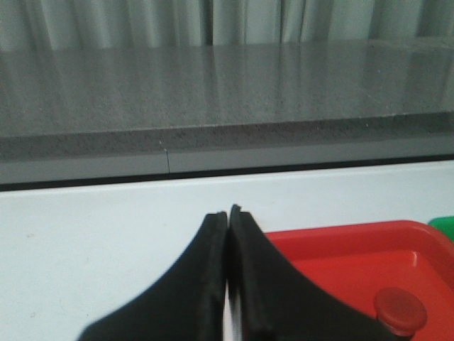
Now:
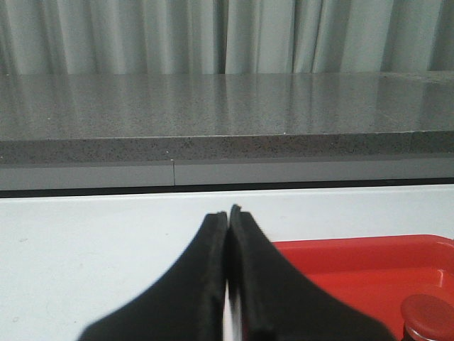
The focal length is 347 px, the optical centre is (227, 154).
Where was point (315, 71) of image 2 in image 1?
[303, 40]
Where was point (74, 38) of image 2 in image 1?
[55, 12]
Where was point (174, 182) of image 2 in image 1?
[169, 170]
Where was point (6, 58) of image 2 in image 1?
out of view
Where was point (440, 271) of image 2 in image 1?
[414, 253]
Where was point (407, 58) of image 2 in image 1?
[395, 23]
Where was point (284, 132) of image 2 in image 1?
[272, 119]
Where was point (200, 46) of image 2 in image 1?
[186, 17]
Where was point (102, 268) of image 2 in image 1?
[107, 261]
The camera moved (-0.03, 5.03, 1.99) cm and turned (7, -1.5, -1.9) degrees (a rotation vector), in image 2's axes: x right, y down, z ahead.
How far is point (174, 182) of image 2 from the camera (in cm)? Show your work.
In image 1: (169, 170)
Lens distortion: small
Corrected for the turn = (169, 170) rotated by (-7, 1.5, 1.9) degrees = (176, 211)
Parallax in y = 211 - 182 = 29 px
Pixels from centre = 211 - 154 = 57 px
Depth = (focal length * move down - pixels from centre * move ahead) / parallax = (347 * 5.03 - 57 * 1.99) / 29 = (1745.41 - 113.43) / 29 = 1631.98 / 29 = 56.3 cm
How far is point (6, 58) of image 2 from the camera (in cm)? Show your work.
In image 1: out of view, so can't triangulate
Depth by eye: about 108.9 cm
